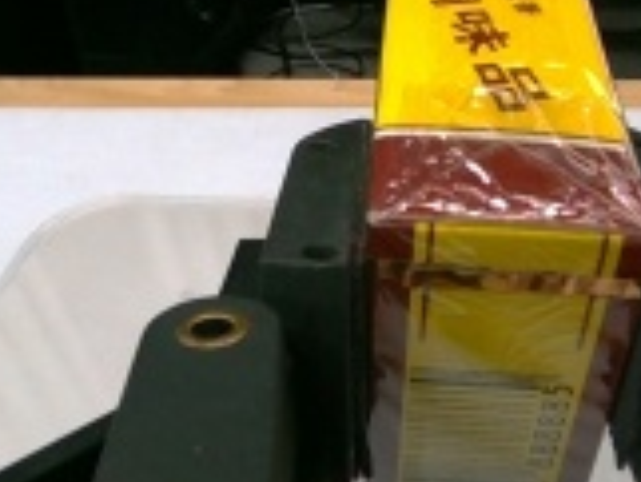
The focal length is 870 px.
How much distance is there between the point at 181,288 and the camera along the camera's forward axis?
0.29m

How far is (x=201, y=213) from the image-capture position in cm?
27.2

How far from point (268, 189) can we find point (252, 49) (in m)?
1.63

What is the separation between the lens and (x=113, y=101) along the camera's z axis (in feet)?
1.78

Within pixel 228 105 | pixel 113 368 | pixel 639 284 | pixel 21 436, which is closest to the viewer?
pixel 639 284

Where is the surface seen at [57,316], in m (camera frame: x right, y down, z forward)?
(-0.079, 0.022, 0.276)

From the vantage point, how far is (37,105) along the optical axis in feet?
1.83

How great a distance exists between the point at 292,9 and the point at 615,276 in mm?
2080

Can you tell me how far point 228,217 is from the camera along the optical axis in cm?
27.0

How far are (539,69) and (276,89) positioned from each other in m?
0.45

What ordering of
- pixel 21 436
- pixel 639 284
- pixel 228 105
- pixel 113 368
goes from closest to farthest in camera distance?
pixel 639 284 < pixel 21 436 < pixel 113 368 < pixel 228 105

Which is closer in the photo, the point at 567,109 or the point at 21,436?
the point at 567,109

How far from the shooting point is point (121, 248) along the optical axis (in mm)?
282

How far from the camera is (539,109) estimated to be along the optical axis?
0.286 ft

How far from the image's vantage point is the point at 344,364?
7.9cm

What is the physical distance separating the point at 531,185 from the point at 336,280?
0.066ft

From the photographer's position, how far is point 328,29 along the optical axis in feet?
6.68

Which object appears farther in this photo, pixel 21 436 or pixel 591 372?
pixel 21 436

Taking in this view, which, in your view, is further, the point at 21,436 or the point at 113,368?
the point at 113,368

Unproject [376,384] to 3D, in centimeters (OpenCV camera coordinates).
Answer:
(0.6, 1.4, 8.8)

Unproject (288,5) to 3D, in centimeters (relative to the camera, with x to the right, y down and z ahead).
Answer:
(-7.6, -57.6, 208.8)

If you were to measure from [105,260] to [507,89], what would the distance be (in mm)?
213

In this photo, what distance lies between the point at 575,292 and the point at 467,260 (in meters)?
0.01
